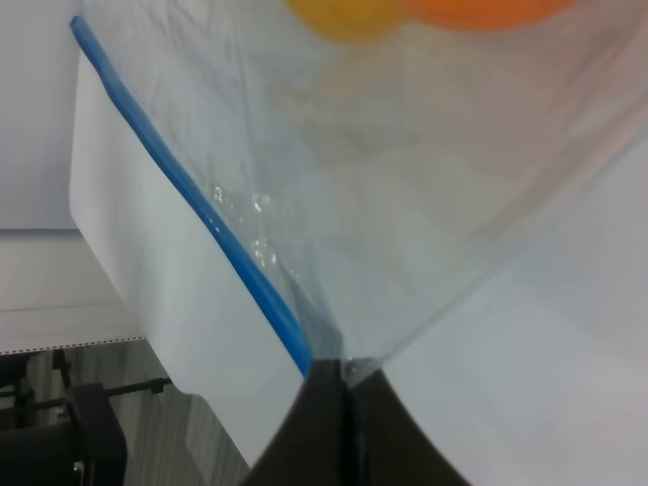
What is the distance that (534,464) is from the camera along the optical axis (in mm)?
198

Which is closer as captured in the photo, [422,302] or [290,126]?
[422,302]

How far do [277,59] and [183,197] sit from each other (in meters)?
0.144

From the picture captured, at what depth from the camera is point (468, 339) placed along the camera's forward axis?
22.0 centimetres

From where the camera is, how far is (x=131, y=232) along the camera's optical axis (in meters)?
0.539

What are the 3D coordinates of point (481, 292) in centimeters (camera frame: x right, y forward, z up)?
(5.6, 21.5, -1.6)

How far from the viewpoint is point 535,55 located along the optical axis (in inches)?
7.78

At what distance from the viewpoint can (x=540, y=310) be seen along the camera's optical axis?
0.643 ft

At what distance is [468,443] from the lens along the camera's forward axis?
220 mm

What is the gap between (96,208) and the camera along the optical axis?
629mm

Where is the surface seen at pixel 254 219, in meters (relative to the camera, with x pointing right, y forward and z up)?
(-0.039, 0.356, 0.016)

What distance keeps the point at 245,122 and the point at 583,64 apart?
0.217 metres

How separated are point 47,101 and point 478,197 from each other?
24.79 inches

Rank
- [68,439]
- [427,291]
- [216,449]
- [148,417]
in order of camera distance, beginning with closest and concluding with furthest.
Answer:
[427,291], [68,439], [216,449], [148,417]

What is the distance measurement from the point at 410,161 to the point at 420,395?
94mm

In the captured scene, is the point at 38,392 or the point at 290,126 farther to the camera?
the point at 38,392

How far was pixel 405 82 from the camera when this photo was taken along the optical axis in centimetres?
25.1
